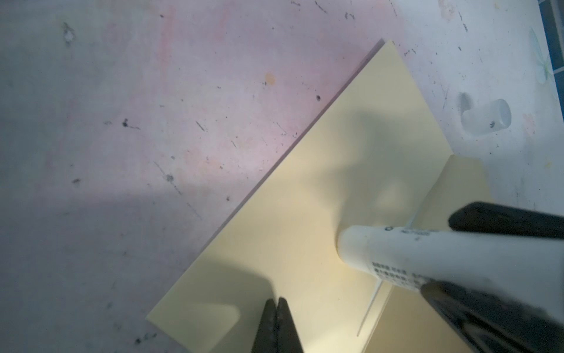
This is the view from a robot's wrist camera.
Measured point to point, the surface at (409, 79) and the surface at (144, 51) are 18.6 cm apart.
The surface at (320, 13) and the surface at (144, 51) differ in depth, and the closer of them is the surface at (144, 51).
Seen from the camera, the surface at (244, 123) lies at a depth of 10.3 cm.
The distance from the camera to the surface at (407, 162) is 15.1 cm.
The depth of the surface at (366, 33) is 14.6 cm.
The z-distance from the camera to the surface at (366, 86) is 14.1 cm.
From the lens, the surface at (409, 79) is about 16.2 cm away.
